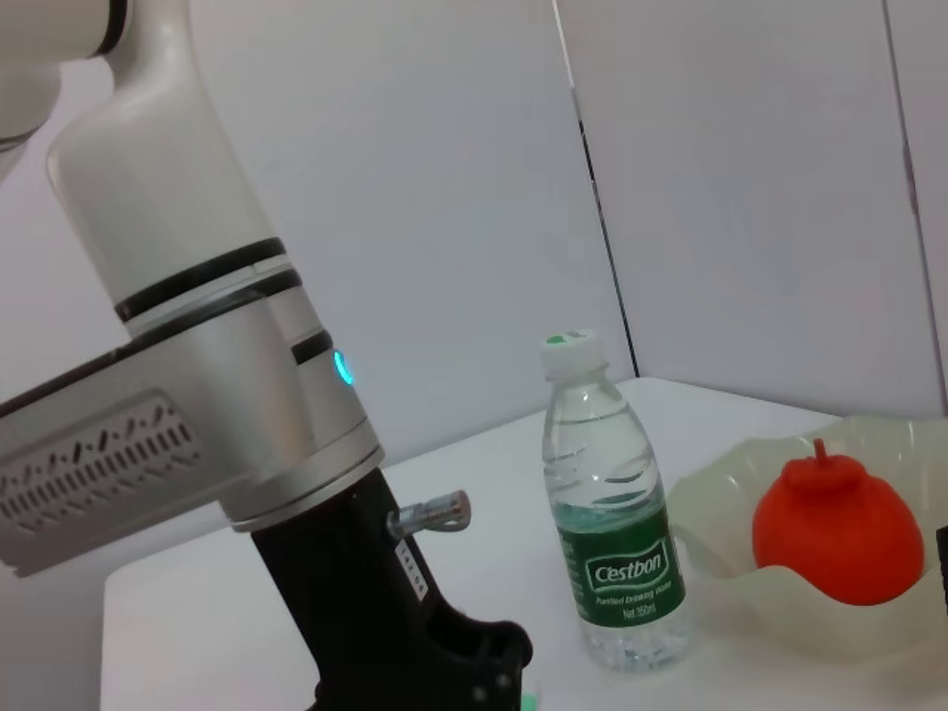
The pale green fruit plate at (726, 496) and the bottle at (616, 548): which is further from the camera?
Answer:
pale green fruit plate
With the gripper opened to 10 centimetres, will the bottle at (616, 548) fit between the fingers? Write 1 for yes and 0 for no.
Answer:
1
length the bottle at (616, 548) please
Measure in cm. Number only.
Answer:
17.9
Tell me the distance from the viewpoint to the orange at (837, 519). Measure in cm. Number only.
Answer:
47.4
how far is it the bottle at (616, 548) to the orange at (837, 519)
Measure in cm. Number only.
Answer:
12.2
